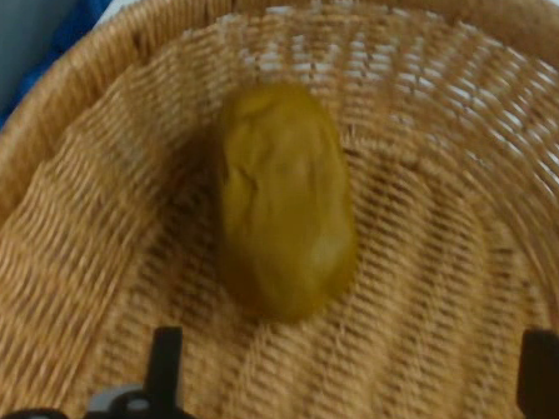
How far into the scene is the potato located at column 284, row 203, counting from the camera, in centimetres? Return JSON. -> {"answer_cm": 26.2}
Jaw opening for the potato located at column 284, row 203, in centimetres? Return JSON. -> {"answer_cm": 4.8}
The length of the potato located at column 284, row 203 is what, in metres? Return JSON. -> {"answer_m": 0.090}
